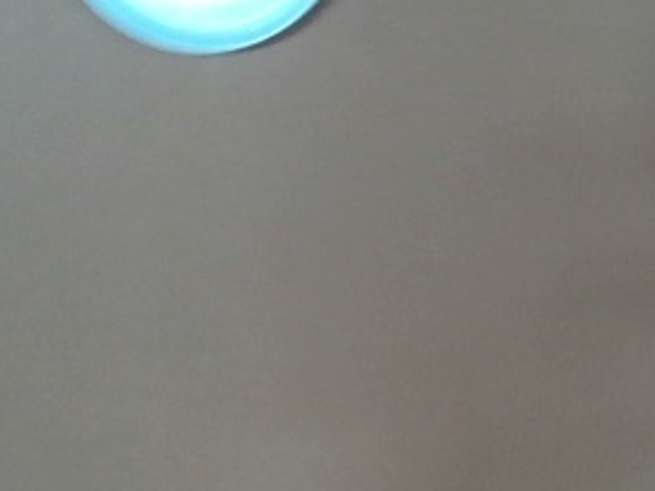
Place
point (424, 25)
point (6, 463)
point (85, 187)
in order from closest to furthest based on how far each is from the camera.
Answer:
point (424, 25) < point (85, 187) < point (6, 463)

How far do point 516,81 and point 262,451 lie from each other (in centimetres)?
31.6

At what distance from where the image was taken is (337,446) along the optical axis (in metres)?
0.677

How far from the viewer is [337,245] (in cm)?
64.8

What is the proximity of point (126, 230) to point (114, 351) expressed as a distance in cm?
8.7

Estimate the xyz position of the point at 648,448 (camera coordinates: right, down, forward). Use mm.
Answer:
(235, 149, 657)

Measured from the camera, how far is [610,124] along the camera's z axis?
0.614 m

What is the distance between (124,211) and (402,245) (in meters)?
0.188

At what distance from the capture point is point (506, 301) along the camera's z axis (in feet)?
2.116

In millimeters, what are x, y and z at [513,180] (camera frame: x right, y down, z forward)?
(127, -44, 628)

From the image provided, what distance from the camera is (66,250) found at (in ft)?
2.183

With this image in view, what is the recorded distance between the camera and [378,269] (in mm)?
648

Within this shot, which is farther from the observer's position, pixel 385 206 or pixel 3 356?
pixel 3 356

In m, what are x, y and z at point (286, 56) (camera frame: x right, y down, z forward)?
(-0.025, -0.123, 0.625)

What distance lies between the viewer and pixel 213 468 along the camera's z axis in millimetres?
689

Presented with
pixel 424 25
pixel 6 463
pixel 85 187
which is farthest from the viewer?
pixel 6 463

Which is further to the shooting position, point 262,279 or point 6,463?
point 6,463

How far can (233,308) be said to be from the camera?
663mm

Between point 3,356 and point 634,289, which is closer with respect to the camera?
point 634,289

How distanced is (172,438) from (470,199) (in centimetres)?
27.2

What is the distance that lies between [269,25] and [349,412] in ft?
0.888

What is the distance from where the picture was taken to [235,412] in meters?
0.678

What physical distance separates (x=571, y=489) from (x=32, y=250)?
0.415m
